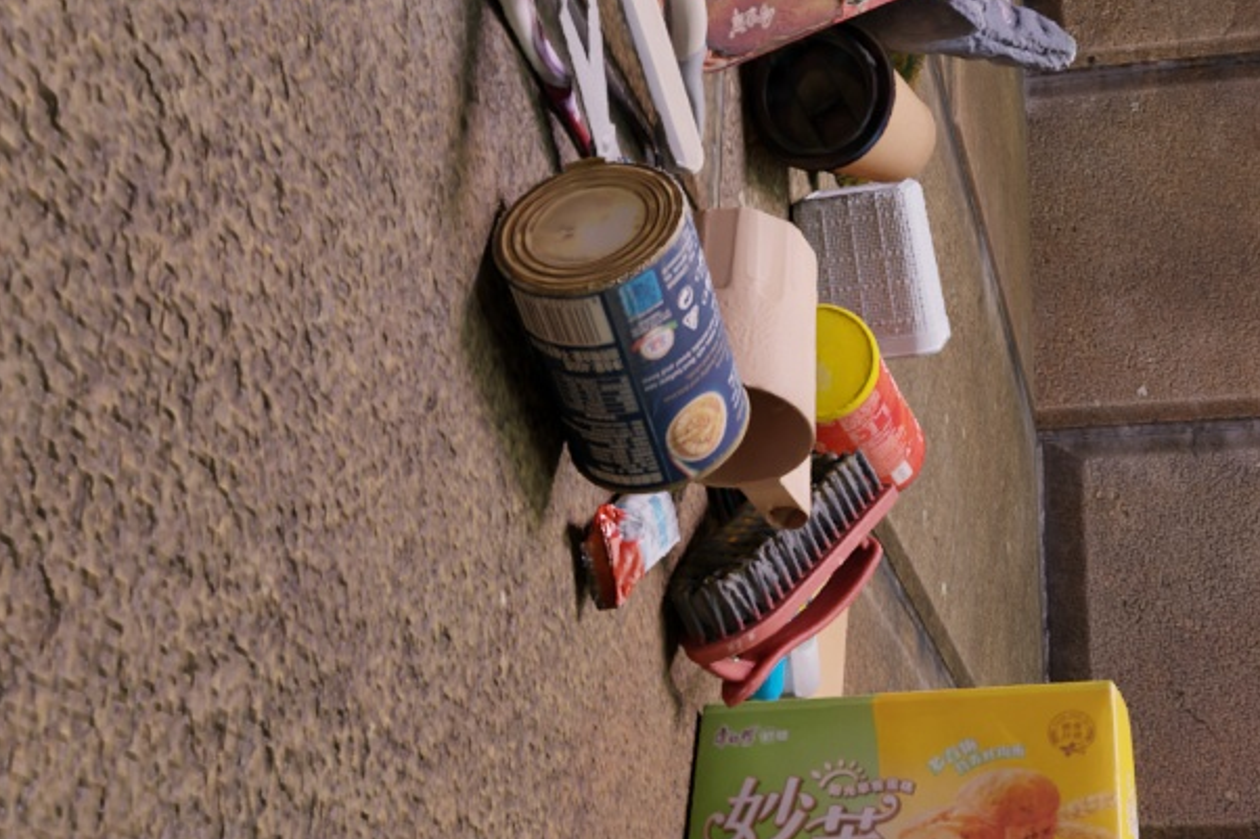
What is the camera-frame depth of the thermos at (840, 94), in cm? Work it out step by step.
Edge pixels: (750, 108), (930, 108)
Physical size parallel to the image plane ≈ 11.0 cm
Size in pixels = 930 - 750 = 180 px
Focal length ≈ 1920 px
Distance from the camera = focal length · physical size / size in pixels = 1920 · 11.0 / 180 = 117.3 cm
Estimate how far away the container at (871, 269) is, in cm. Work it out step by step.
Edge pixels: (853, 185), (888, 358)
Physical size parallel to the image plane ≈ 11.8 cm
Size in pixels = √((888 - 853)² + (358 - 185)²) = 177 px
Distance from the camera = focal length · physical size / size in pixels = 1920 · 11.8 / 177 = 128.0 cm
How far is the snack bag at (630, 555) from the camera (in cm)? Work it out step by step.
Edge pixels: (674, 496), (592, 590)
Physical size parallel to the image plane ≈ 5.3 cm
Size in pixels = √((674 - 592)² + (590 - 496)²) = 125 px
Distance from the camera = focal length · physical size / size in pixels = 1920 · 5.3 / 125 = 81.4 cm
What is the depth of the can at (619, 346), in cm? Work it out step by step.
Edge pixels: (568, 167), (677, 488)
Physical size parallel to the image plane ≈ 13.0 cm
Size in pixels = √((677 - 568)² + (488 - 167)²) = 339 px
Distance from the camera = focal length · physical size / size in pixels = 1920 · 13.0 / 339 = 73.6 cm
